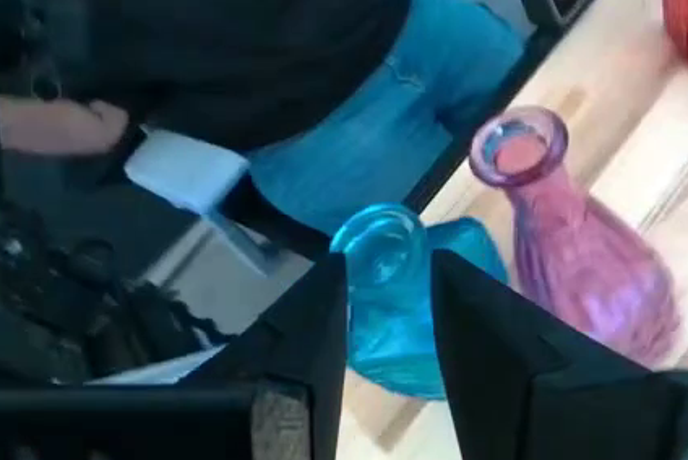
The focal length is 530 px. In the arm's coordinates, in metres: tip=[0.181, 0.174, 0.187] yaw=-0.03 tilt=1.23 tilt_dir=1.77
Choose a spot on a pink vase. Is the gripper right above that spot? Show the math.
Pink vase: at (583, 247)
Where the gripper would land: below the image
Offset right in the image ≈ 0.034 m
Offset up in the image ≈ 0.077 m
Image right, in the arm's axes = (cos(yaw), sin(yaw)) = (cos(-0.03), sin(-0.03)) = (1.000, -0.030)
Image up, in the arm's axes = (-sin(yaw), cos(yaw)) = (0.030, 1.000)
Move = offset right × image right + offset up × image up = 0.034 × (1.000, -0.030) + 0.077 × (0.030, 1.000) = (0.036, 0.076) m
Goal = tip + move = (0.181, 0.174) + (0.036, 0.076) = (0.217, 0.250) m
Length of the move = √(0.036² + 0.076²) = 0.084 m
Lined up (within 0.02 m)? 0.084 ≥ 0.02, so no
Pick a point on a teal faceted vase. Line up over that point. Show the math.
Teal faceted vase: at (403, 304)
Where the gripper would land: below the image
Offset right in the image ≈ -0.041 m
Offset up in the image ≈ 0.060 m
Image right, in the arm's axes = (cos(yaw), sin(yaw)) = (cos(-0.03), sin(-0.03)) = (1.000, -0.030)
Image up, in the arm's axes = (-sin(yaw), cos(yaw)) = (0.030, 1.000)
Move = offset right × image right + offset up × image up = -0.041 × (1.000, -0.030) + 0.060 × (0.030, 1.000) = (-0.039, 0.061) m
Goal = tip + move = (0.181, 0.174) + (-0.039, 0.061) = (0.142, 0.235) m
Length of the move = √((-0.039)² + 0.061²) = 0.072 m
Lined up before moving (within 0.02 m)? 0.072 ≥ 0.02, so no
